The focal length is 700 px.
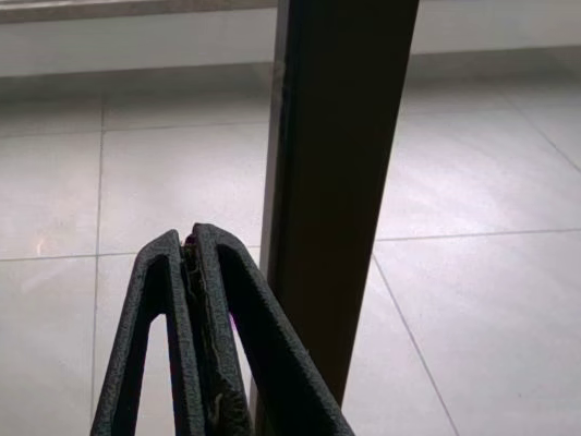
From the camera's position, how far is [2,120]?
2152 mm

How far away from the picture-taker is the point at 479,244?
5.733 ft

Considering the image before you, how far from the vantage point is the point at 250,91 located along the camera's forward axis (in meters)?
2.353

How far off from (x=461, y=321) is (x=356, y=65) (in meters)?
1.015

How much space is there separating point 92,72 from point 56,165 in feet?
1.769

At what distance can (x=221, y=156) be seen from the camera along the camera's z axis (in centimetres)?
201.6

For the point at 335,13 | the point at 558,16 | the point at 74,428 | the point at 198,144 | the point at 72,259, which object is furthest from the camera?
the point at 558,16

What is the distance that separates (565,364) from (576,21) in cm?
151.2

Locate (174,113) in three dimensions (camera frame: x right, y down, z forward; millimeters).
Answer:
(-367, -328, 2210)

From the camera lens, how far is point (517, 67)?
101.59 inches

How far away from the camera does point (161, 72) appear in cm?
241.2

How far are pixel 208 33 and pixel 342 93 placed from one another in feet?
6.082

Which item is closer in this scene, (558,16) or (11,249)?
(11,249)

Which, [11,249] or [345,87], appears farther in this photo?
[11,249]

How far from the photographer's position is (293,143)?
642 mm

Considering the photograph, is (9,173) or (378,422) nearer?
(378,422)

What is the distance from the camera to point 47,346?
1353 millimetres

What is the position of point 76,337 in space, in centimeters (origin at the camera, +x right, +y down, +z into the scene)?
(-43.6, 24.3, 138.0)

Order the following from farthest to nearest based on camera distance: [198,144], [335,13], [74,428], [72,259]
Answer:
[198,144]
[72,259]
[74,428]
[335,13]

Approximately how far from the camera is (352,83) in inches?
24.42

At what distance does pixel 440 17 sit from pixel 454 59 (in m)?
0.160

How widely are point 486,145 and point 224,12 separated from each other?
0.916 metres

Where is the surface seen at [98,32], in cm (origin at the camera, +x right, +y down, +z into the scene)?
(-63.6, -61.9, 229.6)
